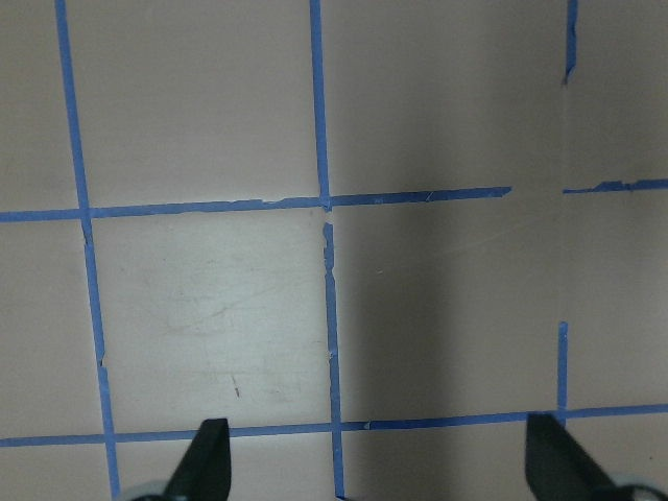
Prompt: Estimate the camera's range to the spot at pixel 365,442.
A: 800 millimetres
B: 521 millimetres
Response: B: 521 millimetres

Prompt: Can you tell how far the spot at pixel 612,38 is from the camera?
A: 816 millimetres
B: 1425 millimetres
C: 467 millimetres
Response: C: 467 millimetres

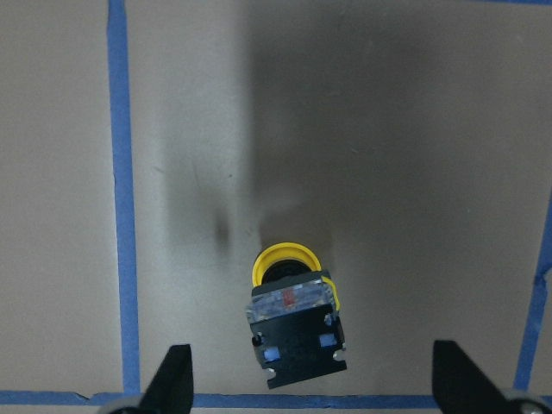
Prompt: Estimate the camera's range to the spot at pixel 169,150.
A: 328 millimetres
B: 211 millimetres
Response: B: 211 millimetres

Prompt: Can you tell how far the spot at pixel 206,286 is from the camera?
A: 229 millimetres
B: 162 millimetres
Response: A: 229 millimetres

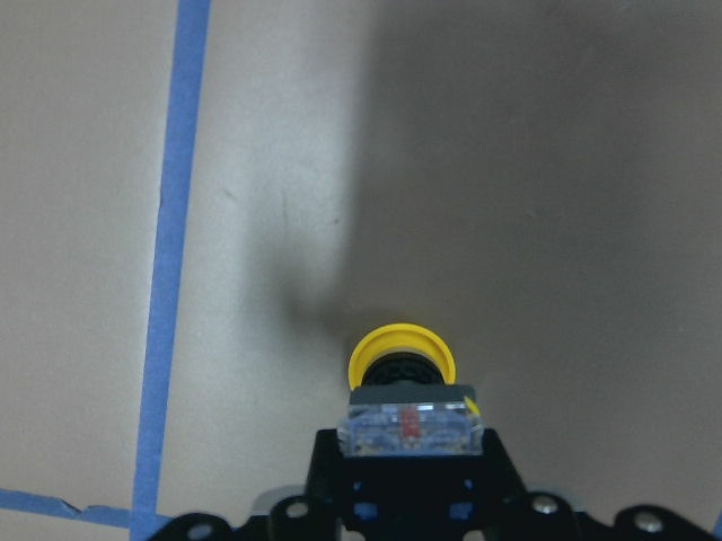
Prompt: Estimate the camera's range to the spot at pixel 496,68.
A: 171 millimetres
B: 289 millimetres
C: 101 millimetres
Response: A: 171 millimetres

Prompt: Can you tell how far the spot at pixel 231,238 is from the camera?
A: 97 millimetres
B: 185 millimetres
Response: B: 185 millimetres

